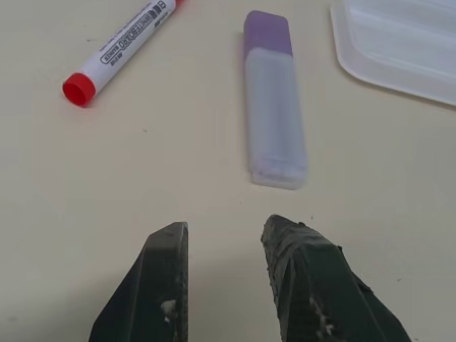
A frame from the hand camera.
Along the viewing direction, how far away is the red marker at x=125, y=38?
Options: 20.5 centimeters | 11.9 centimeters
20.5 centimeters
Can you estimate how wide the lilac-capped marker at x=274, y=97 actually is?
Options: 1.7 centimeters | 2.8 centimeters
2.8 centimeters
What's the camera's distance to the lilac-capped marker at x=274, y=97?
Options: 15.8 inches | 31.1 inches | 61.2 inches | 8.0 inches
8.0 inches
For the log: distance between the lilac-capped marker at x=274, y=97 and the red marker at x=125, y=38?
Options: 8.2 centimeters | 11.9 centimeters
8.2 centimeters
